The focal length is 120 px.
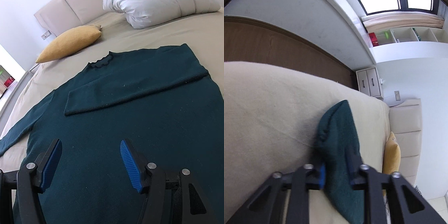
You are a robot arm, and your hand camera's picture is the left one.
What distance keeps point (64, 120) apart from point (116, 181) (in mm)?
207

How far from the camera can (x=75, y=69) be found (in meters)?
0.480

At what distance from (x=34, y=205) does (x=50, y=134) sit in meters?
0.282

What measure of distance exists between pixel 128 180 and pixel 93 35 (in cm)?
70.1

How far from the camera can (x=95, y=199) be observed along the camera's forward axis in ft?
0.549

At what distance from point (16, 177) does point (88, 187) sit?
16.3 centimetres

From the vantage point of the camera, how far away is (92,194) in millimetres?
175

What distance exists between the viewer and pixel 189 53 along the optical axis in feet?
0.890

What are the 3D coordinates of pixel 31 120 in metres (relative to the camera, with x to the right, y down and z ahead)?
(-0.286, 0.032, 0.378)

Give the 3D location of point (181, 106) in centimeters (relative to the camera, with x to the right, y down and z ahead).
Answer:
(13.4, -1.0, 20.7)

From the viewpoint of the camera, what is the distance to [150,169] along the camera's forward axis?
0.243 feet

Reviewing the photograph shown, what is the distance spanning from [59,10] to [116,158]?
2.057 metres

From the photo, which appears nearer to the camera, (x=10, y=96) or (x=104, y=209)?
(x=104, y=209)

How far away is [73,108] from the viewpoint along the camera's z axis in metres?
0.316

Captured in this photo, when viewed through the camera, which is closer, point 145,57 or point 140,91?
point 140,91

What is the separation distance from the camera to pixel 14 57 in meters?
1.559

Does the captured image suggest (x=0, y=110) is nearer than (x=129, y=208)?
No

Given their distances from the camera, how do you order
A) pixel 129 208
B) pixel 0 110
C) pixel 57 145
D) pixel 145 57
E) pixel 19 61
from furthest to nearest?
pixel 19 61, pixel 0 110, pixel 145 57, pixel 129 208, pixel 57 145

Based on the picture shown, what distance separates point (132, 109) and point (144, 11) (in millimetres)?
491

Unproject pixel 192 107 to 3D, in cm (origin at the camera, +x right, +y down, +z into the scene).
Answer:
(15.3, -0.8, 19.7)

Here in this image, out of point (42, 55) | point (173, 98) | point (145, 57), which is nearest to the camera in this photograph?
point (173, 98)

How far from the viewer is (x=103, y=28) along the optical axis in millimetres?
848

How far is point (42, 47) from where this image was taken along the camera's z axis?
6.134 feet
